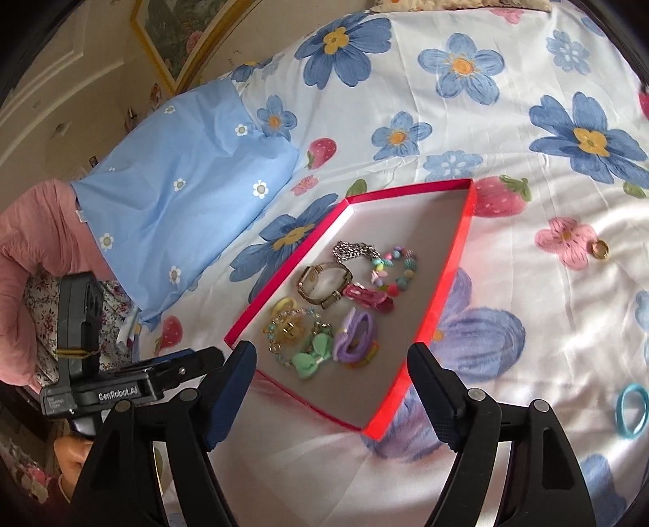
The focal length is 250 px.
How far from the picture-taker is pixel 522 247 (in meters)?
0.197

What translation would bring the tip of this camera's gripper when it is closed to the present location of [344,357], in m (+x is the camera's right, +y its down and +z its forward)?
(0.011, 0.025, 0.056)

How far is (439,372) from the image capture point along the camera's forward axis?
0.082 meters

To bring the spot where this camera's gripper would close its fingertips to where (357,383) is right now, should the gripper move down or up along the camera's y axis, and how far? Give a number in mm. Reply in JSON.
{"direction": "down", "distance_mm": 44}

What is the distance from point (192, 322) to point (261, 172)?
442 millimetres

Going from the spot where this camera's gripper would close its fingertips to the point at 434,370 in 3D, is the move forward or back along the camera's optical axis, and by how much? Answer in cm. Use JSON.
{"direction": "back", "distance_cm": 4.5}

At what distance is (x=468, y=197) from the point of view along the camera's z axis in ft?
0.736

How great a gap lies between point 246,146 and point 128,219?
1.448ft

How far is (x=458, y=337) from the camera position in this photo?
170 millimetres

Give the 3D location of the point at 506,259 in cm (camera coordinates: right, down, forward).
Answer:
(17.0, -1.8, 19.6)

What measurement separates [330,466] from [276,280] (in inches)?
9.33

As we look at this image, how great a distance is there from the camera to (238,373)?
0.089 meters

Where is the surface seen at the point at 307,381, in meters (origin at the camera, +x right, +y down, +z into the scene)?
(-0.019, 0.089, 0.201)

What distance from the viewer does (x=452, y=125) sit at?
15.68 inches

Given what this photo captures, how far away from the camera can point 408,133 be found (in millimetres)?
455

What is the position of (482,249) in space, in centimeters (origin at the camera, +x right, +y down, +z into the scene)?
(15.5, -2.9, 21.7)

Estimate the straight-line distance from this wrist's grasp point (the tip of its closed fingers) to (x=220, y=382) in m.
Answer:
0.065

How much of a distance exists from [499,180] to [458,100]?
0.230 meters

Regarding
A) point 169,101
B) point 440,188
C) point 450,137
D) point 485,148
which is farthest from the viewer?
point 169,101

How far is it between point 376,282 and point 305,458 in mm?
174

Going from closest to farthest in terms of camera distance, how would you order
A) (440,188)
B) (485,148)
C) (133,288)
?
(440,188)
(485,148)
(133,288)

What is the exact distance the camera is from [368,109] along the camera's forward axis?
1.604 feet

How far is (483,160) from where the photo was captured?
335 mm

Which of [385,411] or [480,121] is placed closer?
[385,411]

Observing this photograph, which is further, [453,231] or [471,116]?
[471,116]

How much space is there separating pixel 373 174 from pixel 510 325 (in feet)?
1.357

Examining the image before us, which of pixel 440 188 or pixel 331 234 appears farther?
pixel 331 234
